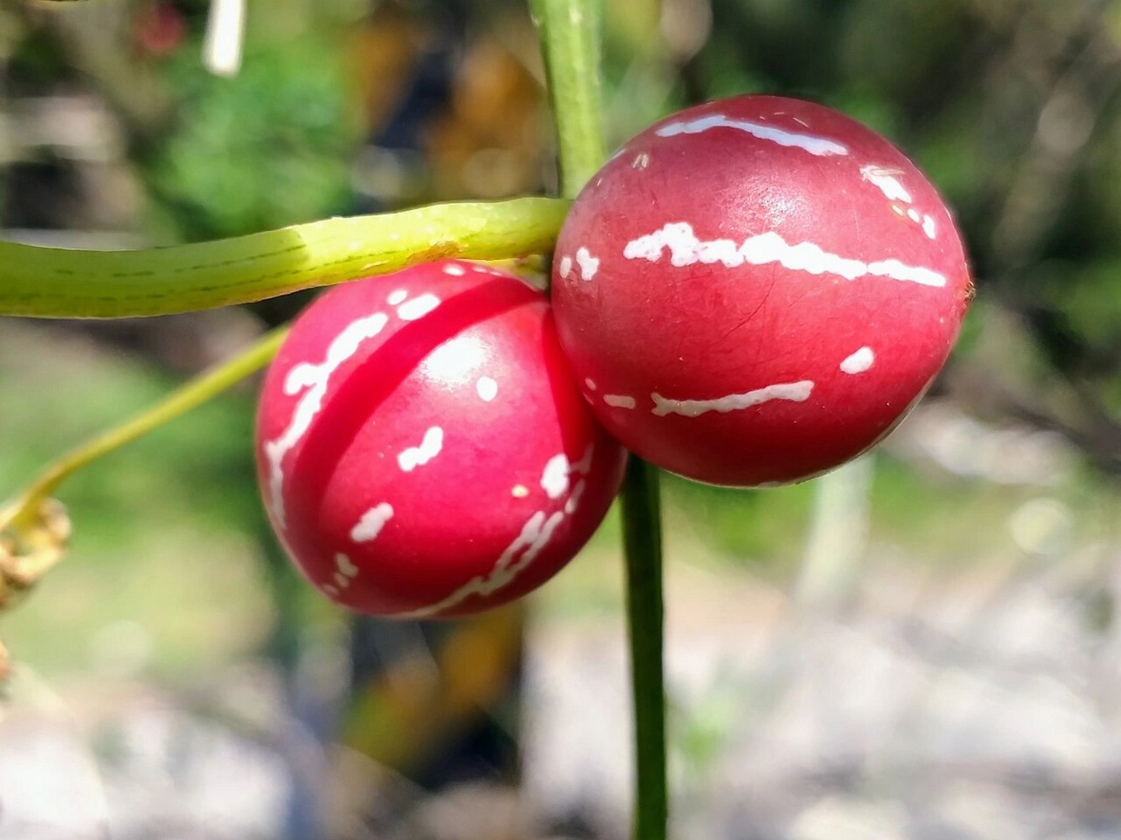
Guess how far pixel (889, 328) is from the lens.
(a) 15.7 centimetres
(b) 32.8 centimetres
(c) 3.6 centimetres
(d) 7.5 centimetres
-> d
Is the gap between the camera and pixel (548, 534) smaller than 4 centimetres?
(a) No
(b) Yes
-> a
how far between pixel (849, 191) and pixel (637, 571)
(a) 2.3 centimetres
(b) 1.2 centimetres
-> a
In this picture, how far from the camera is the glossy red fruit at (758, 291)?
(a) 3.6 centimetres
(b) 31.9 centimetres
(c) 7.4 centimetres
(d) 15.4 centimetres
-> c
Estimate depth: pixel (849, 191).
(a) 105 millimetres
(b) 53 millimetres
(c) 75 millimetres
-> c
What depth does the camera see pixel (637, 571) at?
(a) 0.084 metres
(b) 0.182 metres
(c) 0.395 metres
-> a
